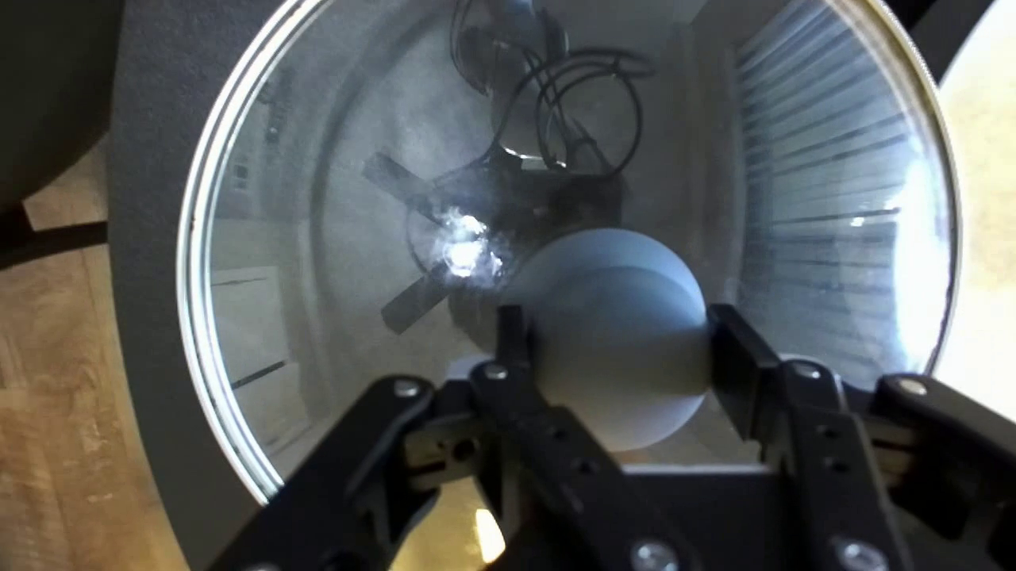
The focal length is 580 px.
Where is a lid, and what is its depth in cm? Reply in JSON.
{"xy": [442, 132], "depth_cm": 25.1}
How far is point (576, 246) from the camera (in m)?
0.167
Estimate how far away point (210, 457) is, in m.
0.333
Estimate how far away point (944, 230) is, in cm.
20.1
